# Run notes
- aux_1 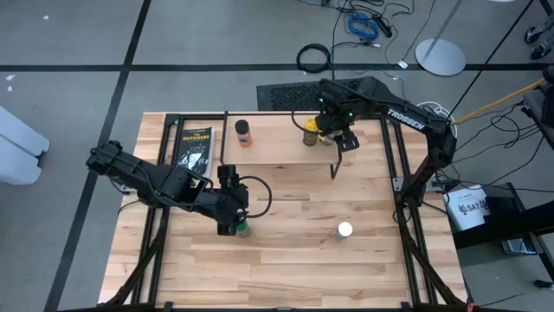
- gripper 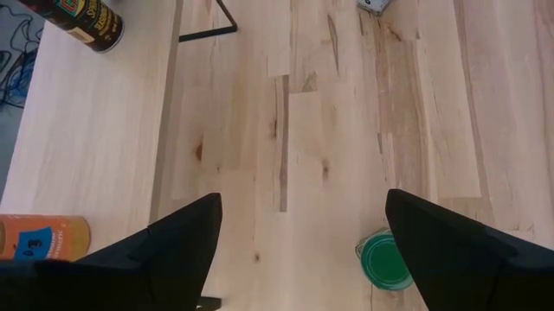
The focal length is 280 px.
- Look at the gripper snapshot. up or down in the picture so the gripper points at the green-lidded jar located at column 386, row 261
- Down.
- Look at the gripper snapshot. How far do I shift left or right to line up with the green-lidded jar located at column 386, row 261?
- 75 mm right.
